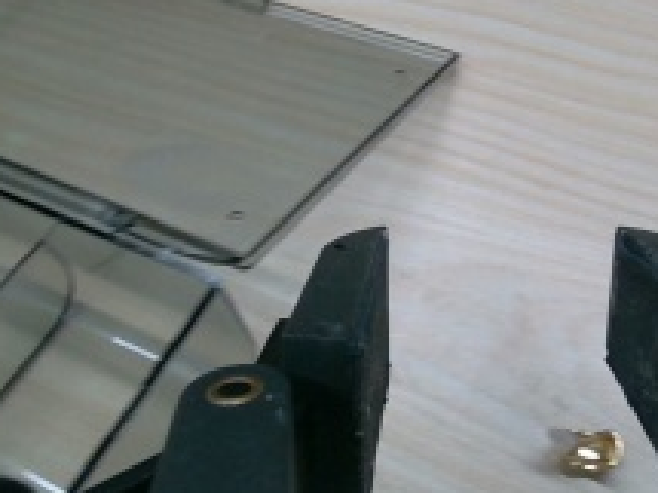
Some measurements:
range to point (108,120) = 24.0 centimeters
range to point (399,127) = 21.7 centimeters
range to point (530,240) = 18.5 centimeters
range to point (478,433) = 15.9 centimeters
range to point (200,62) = 25.0 centimeters
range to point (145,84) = 24.8 centimeters
